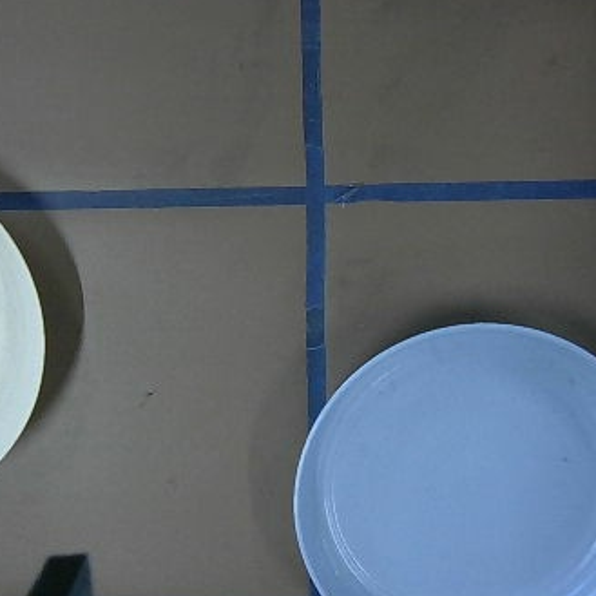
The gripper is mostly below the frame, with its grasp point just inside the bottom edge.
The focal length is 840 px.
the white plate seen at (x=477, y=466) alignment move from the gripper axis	Right: 0.097 m, down: 0.089 m.
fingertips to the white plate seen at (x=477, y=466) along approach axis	0.306 m.
